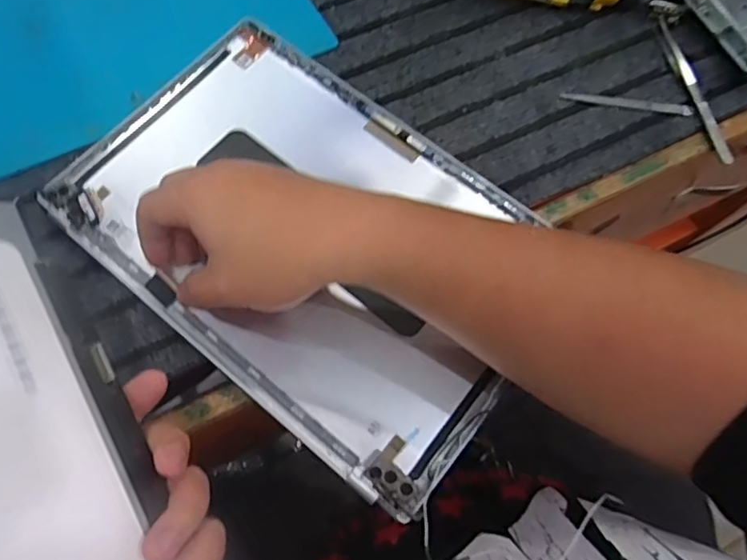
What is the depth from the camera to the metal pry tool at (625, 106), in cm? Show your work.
Edges: (559, 96), (693, 112)
Real size across the line of sight: about 10.4 cm
Size in pixels = sqrt((693 - 559)^2 + (112 - 96)^2) = 135 px
Focal length: about 580 px
Distance = focal length * real size / size in pixels = 580 * 10.4 / 135 = 44.7 cm
